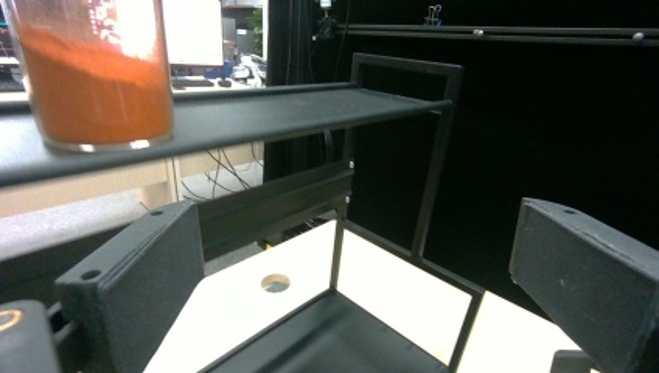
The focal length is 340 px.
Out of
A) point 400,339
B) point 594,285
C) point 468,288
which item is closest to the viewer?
point 594,285

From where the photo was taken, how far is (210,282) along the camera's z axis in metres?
0.557

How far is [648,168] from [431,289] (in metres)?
0.745

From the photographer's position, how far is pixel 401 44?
47.38 inches

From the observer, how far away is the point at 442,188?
1242 mm

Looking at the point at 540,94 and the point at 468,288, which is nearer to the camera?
the point at 468,288

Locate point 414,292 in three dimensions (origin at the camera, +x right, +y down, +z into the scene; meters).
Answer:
(0.140, 0.175, 0.557)

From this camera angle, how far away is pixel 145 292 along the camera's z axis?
6.7 centimetres

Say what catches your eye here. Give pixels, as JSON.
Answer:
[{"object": "jar", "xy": [94, 73]}]

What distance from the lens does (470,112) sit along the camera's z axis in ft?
3.663

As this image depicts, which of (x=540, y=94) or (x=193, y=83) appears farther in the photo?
(x=193, y=83)

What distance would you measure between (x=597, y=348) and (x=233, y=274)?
56.7 centimetres

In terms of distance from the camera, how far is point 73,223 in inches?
70.67

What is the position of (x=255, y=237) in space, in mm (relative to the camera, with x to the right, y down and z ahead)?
(-78, 53, 356)

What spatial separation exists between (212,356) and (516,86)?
3.461 ft

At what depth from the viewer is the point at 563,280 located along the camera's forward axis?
3.11 inches

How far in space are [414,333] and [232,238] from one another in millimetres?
303

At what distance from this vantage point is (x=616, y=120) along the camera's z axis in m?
0.878
